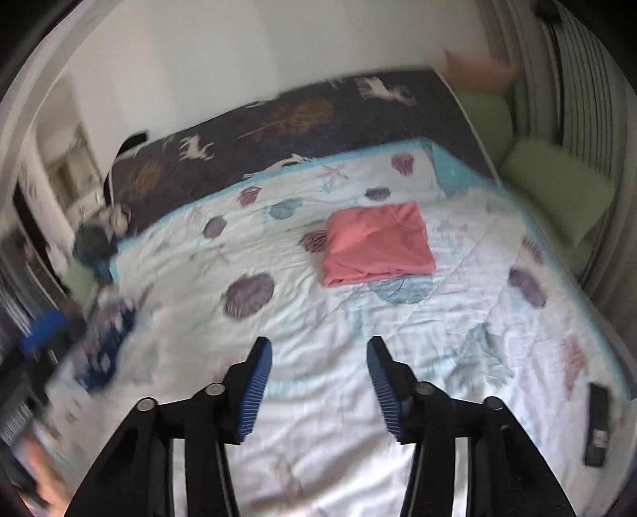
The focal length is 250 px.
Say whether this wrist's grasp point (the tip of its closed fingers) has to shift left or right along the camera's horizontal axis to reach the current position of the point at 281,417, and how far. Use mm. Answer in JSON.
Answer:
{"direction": "left", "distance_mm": 45}

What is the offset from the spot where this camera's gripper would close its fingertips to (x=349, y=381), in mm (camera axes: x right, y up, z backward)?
(31, -79, -128)

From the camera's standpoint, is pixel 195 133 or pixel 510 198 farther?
pixel 195 133

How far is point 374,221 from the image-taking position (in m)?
0.44

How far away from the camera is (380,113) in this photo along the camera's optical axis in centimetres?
82.6

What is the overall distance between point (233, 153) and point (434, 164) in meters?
0.84

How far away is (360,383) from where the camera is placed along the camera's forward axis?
0.25m

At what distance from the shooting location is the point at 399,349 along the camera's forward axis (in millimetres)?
272

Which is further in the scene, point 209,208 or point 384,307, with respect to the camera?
point 209,208

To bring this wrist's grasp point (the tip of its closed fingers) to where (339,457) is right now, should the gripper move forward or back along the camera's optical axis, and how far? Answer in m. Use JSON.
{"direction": "forward", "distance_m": 0.064}

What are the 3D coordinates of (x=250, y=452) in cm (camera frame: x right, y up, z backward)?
(-7.7, -19.0, -21.0)

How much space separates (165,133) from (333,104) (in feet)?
3.21

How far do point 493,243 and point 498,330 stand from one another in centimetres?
26.7

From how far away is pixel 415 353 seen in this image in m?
0.26

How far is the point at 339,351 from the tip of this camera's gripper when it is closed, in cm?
17.1

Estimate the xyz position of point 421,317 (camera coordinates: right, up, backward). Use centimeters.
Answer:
(13.2, -5.2, -30.4)

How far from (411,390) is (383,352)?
26 millimetres

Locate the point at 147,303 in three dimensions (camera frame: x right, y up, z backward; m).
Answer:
(-0.493, -0.072, -0.568)

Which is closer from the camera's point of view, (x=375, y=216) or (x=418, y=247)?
(x=418, y=247)

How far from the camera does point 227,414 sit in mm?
65

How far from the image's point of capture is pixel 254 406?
7.8 cm

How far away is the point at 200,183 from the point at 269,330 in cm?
93.5

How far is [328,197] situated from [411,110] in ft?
1.86

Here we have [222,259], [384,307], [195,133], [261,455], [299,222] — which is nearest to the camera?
[261,455]

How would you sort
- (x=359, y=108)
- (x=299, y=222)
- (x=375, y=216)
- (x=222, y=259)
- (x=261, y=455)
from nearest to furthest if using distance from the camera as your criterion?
(x=261, y=455), (x=375, y=216), (x=222, y=259), (x=299, y=222), (x=359, y=108)

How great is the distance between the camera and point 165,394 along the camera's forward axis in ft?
0.91

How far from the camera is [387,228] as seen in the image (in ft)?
1.40
